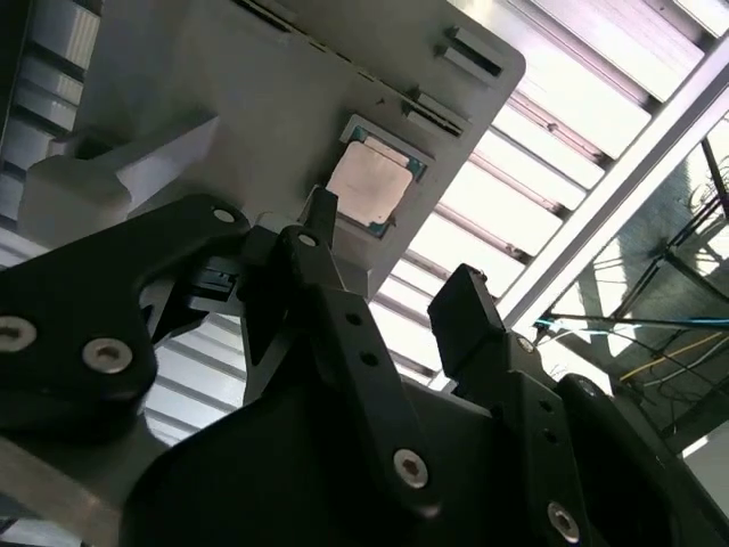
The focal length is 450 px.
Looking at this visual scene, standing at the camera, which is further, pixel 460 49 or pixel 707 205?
pixel 707 205

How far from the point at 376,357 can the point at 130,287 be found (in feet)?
0.147

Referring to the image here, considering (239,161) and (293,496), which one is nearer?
(293,496)

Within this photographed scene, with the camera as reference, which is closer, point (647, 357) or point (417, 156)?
point (417, 156)

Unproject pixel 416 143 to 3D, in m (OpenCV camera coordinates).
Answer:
(0.032, -0.076, 0.270)

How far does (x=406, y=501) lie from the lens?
5.9 centimetres

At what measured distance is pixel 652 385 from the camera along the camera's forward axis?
1416mm

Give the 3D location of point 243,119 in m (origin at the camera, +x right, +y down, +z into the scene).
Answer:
(-0.071, -0.089, 0.266)

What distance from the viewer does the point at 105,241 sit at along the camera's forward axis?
0.277 ft

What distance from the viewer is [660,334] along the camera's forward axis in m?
1.326

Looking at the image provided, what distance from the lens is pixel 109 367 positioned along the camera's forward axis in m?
0.063

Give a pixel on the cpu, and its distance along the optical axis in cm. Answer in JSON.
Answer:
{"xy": [369, 182], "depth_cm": 26.9}

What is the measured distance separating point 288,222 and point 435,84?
16.9 centimetres

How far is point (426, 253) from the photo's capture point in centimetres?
31.4

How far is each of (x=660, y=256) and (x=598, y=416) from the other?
52.69 inches

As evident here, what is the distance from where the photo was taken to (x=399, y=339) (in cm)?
34.7

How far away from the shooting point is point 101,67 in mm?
254

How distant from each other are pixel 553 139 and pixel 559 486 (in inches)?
9.87
